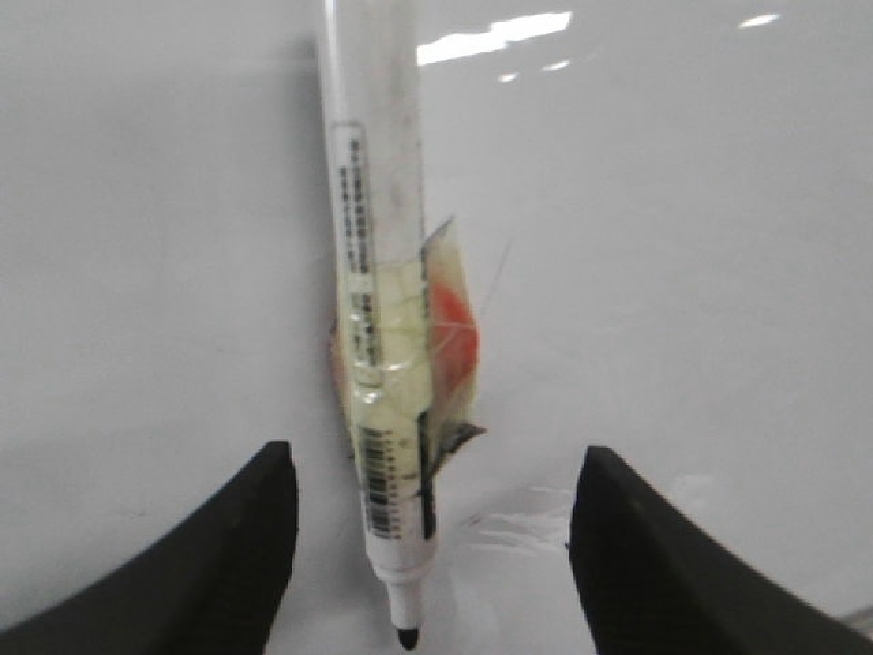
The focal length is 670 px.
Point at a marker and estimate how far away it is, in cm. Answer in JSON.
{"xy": [368, 64], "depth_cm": 10.4}
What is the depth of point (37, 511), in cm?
13.5
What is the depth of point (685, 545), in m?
0.083
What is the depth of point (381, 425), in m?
0.119
